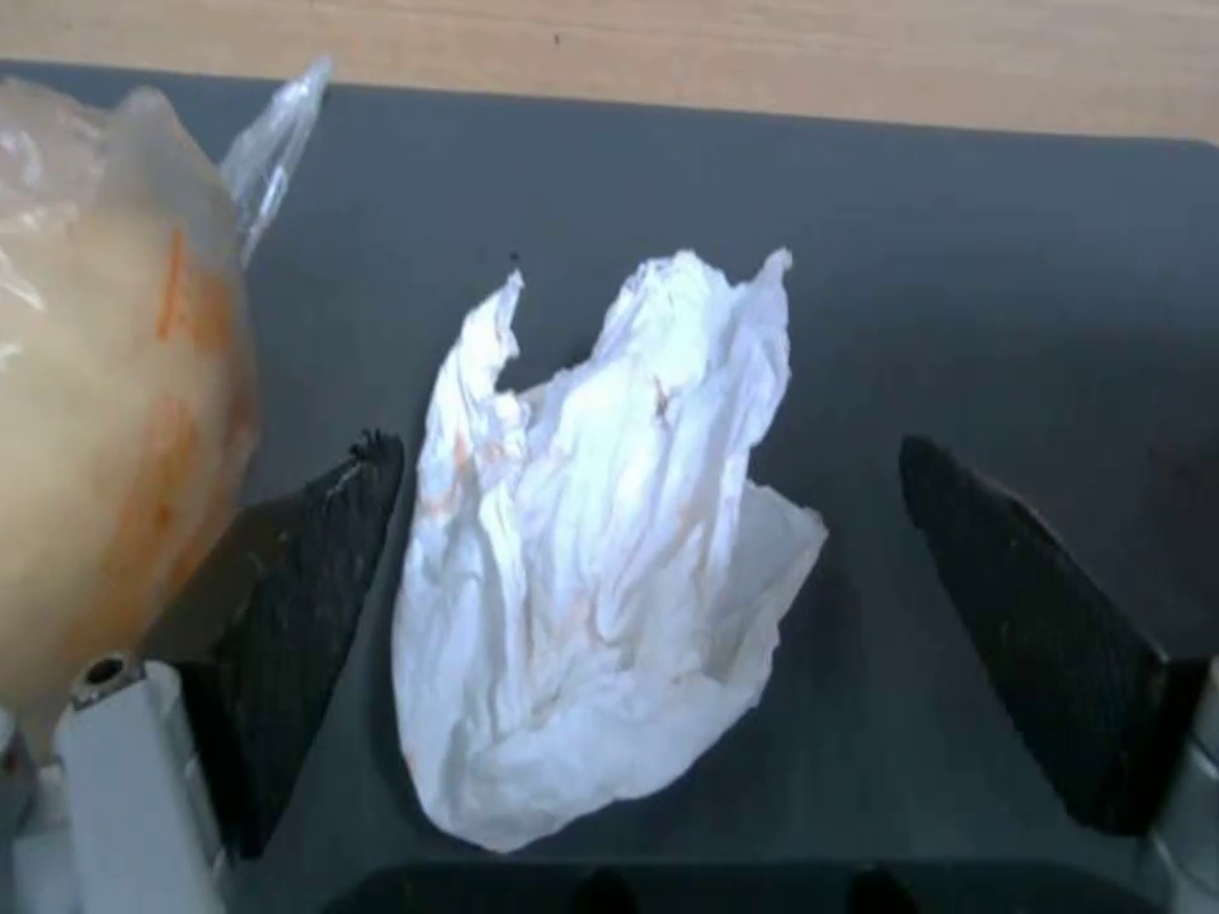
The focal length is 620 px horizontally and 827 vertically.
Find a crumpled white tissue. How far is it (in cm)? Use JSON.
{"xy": [598, 557], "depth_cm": 9.9}
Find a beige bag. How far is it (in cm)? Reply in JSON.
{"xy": [116, 420], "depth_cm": 8.9}
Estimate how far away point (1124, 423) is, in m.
0.179
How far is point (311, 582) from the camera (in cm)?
9.1
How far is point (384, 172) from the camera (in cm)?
17.0
